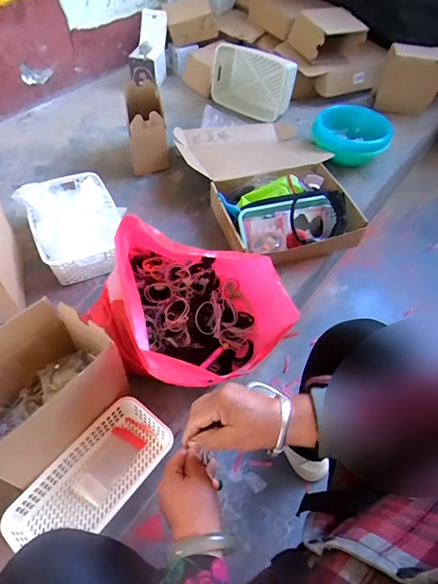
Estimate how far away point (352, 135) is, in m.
1.105
